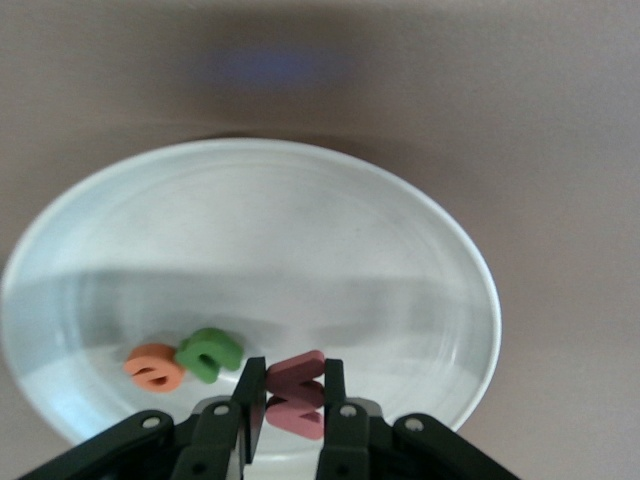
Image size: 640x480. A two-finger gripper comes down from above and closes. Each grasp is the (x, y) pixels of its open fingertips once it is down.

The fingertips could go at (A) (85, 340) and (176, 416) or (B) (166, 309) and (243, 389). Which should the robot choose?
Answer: B

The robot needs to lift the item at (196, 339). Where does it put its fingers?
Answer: [[152, 311], [230, 397]]

